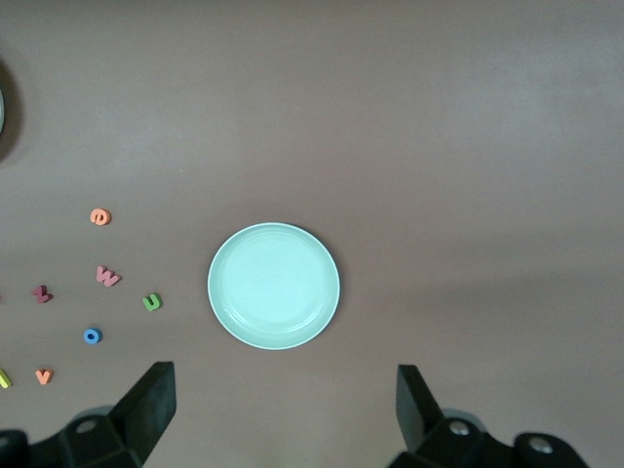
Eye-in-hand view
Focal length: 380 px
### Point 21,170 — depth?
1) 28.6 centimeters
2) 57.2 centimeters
2

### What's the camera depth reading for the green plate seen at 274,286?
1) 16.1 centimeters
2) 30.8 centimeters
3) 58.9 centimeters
3

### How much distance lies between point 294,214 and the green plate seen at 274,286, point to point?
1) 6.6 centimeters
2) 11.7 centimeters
2

